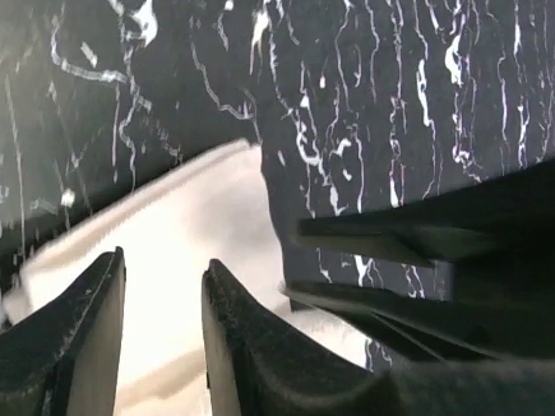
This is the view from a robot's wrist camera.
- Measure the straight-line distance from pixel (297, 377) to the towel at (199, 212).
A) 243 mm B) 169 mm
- A) 243 mm
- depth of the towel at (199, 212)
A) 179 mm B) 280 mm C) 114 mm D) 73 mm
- B) 280 mm
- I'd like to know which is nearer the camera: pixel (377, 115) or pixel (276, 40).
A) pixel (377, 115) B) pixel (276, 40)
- B) pixel (276, 40)
